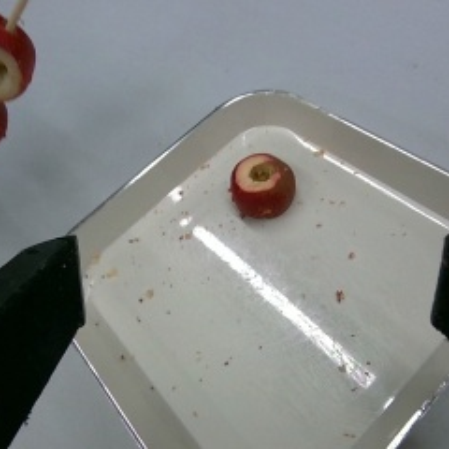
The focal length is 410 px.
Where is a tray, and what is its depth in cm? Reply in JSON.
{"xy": [260, 343], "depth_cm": 15.7}
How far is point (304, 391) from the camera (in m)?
0.144
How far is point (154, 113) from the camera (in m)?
0.249
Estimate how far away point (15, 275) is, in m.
0.072
